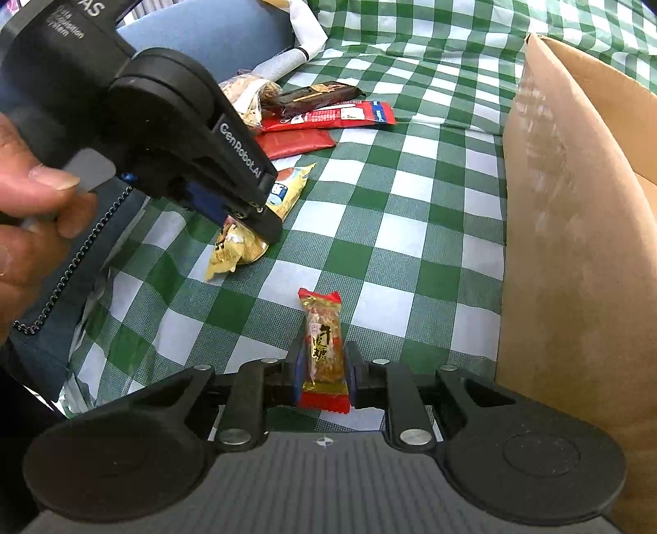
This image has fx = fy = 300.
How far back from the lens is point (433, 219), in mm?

~219 mm

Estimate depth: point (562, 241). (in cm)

~10.8 cm

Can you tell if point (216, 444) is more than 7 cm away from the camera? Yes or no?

No

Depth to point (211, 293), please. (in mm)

~200 mm

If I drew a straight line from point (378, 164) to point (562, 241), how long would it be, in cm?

~18.0 cm

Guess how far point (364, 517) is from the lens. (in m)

~0.037 m

